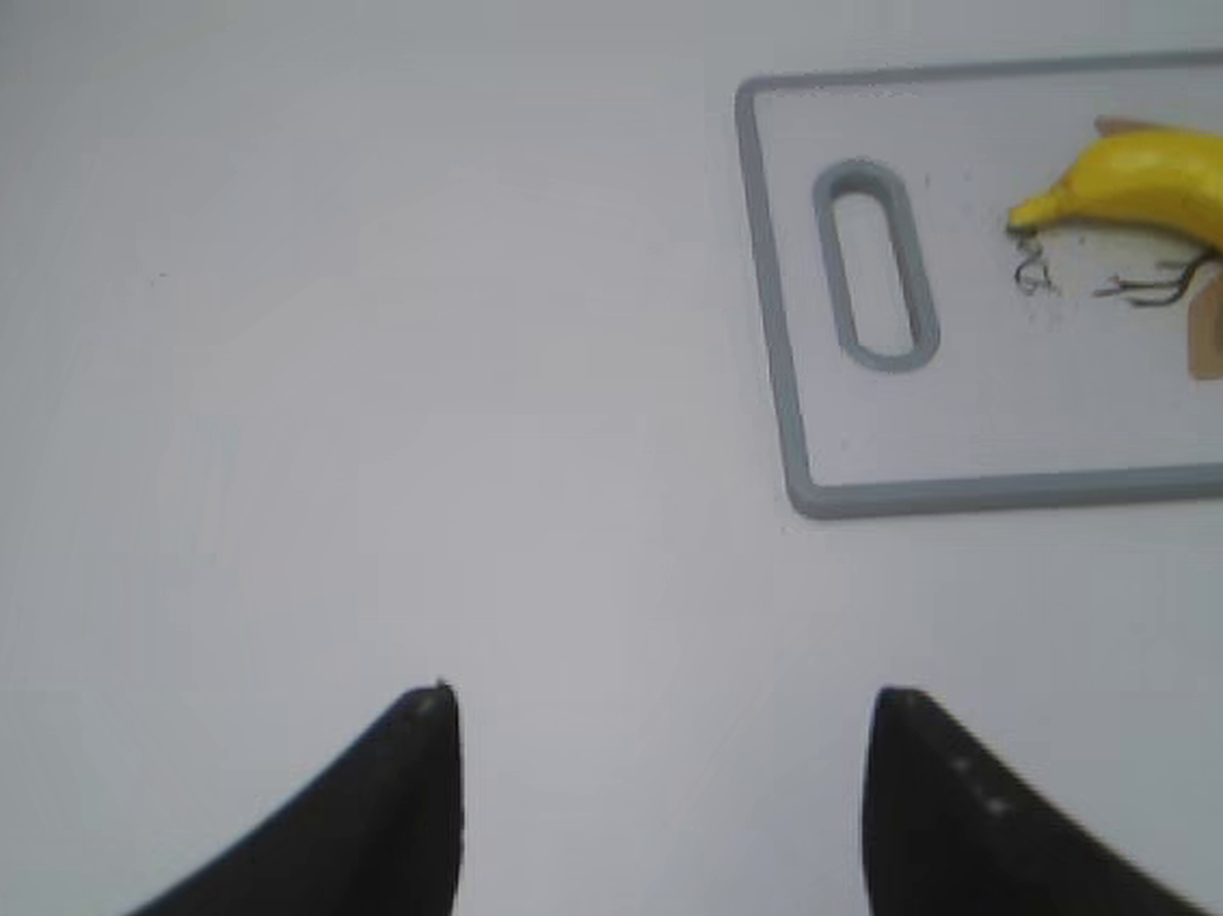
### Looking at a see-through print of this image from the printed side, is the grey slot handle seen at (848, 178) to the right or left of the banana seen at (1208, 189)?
left

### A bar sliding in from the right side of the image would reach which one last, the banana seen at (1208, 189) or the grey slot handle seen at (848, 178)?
the grey slot handle

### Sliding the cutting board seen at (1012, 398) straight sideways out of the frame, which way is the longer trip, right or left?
left

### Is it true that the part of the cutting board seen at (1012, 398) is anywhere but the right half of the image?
no

